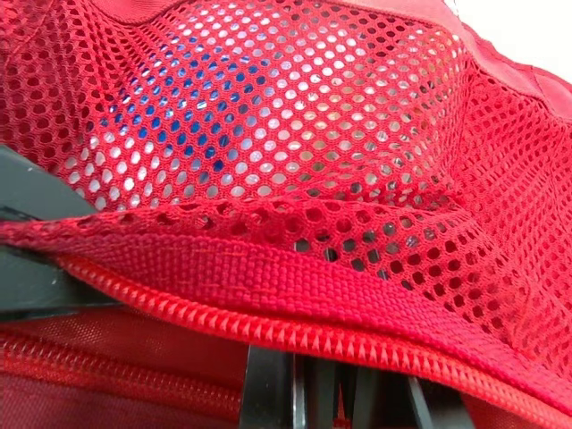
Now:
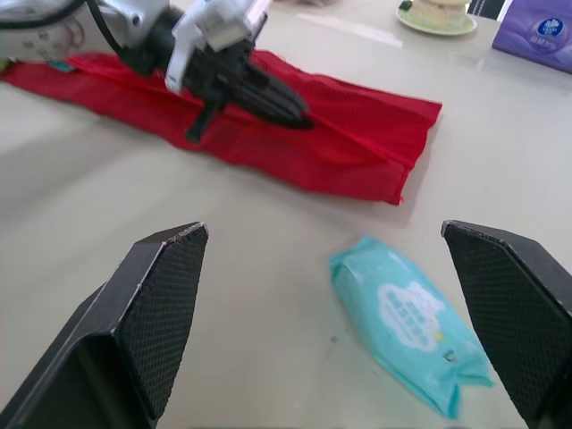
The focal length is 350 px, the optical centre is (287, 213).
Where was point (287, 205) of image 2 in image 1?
out of view
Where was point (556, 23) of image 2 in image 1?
out of view
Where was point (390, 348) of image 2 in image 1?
out of view
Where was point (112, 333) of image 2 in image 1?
on the gripper
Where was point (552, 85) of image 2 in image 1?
out of view
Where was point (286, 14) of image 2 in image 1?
out of view
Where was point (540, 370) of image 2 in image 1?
on the gripper
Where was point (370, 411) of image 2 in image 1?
out of view
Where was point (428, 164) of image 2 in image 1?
out of view
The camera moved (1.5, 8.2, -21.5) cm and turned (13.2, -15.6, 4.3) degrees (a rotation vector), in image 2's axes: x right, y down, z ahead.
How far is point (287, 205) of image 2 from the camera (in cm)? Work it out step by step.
In image 1: out of view, so can't triangulate
Depth ≈ 26.3 cm
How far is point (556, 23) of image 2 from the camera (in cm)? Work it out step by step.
In image 1: out of view, so can't triangulate
Depth ≈ 42.1 cm
